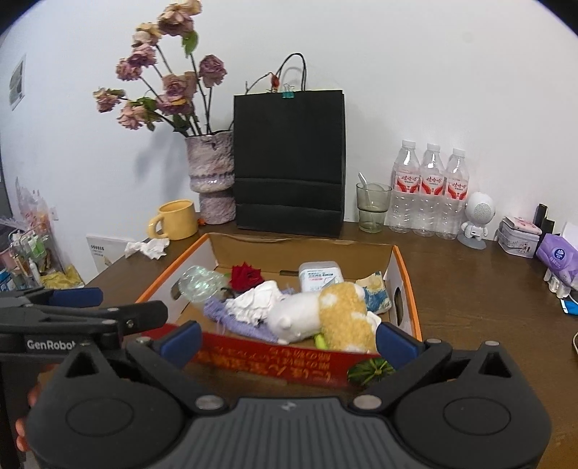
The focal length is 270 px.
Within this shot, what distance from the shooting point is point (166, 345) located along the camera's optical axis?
0.316 feet

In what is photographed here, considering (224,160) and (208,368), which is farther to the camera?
(224,160)

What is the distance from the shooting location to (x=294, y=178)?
570 millimetres

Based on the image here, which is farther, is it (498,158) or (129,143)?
(129,143)

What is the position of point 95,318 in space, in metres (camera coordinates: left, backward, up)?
(0.093, -0.102, -0.028)

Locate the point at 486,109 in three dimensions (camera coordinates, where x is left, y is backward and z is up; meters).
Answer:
(-0.473, -0.441, 0.363)

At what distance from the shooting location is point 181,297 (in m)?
0.388

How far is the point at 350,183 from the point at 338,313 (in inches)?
18.12

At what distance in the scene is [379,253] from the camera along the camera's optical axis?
420 millimetres

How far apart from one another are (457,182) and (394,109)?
22.6cm

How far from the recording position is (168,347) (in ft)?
0.318

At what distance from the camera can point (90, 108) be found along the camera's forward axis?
737 millimetres

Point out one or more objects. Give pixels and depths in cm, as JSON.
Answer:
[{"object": "small green striped gourd", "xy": [372, 372], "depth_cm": 24.3}]

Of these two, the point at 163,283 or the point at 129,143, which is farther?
the point at 129,143

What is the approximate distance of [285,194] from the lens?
593 mm

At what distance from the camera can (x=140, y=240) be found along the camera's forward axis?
38.25 inches

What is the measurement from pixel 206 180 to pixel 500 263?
29.09 inches

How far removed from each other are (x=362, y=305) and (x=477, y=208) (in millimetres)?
454
